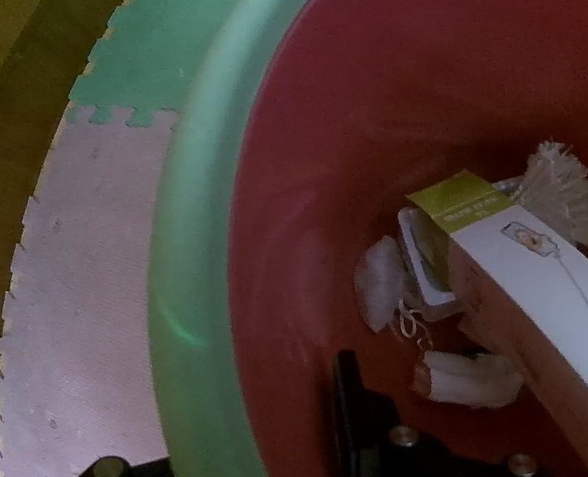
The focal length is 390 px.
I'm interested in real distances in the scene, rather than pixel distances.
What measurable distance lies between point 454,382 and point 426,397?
0.02m

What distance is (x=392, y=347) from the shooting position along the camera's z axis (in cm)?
17.3

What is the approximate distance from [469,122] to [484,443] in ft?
0.52

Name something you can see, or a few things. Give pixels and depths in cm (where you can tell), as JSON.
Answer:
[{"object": "pale straw-like tuft", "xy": [564, 191], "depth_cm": 16.0}, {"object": "long white box", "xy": [576, 311]}]

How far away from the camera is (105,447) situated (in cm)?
24.9

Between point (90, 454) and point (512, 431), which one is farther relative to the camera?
point (90, 454)

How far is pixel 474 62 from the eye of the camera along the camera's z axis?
13.3 centimetres

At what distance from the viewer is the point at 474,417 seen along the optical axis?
167mm

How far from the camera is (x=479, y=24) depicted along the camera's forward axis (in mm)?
118

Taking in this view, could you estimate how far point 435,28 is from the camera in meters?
0.12

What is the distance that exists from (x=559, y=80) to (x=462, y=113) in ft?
0.18

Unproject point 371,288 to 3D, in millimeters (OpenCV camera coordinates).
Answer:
(36, 23, 174)

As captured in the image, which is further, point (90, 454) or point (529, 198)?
point (90, 454)

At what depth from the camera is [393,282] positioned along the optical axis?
0.17 m

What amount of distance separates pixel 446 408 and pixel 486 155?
0.430 ft

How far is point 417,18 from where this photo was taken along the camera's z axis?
0.11 m

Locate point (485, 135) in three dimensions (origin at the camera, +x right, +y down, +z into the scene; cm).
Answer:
(9.4, -5.2, 17.0)

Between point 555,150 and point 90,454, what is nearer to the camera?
point 555,150
